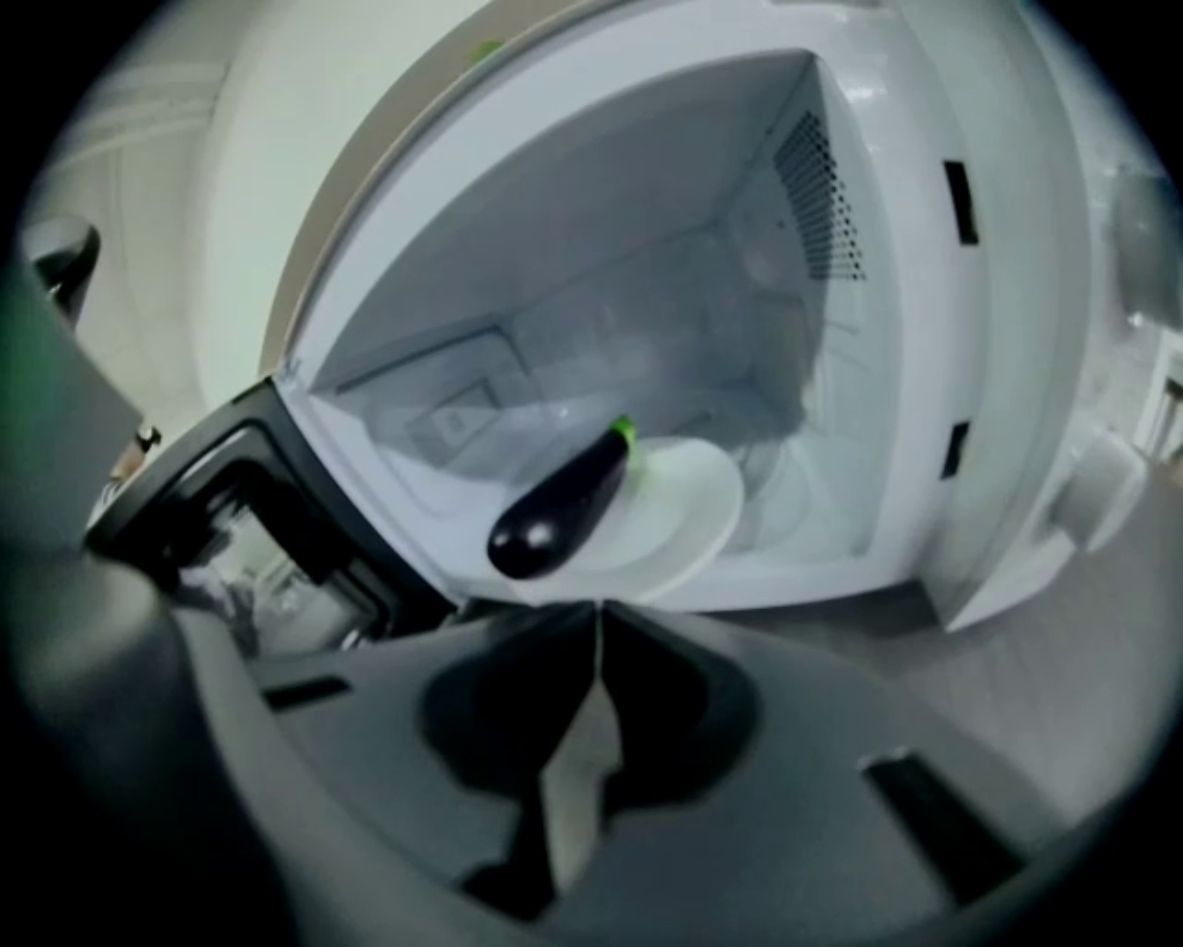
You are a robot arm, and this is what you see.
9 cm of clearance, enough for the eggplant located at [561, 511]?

yes

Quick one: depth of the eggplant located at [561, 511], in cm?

14.4 cm

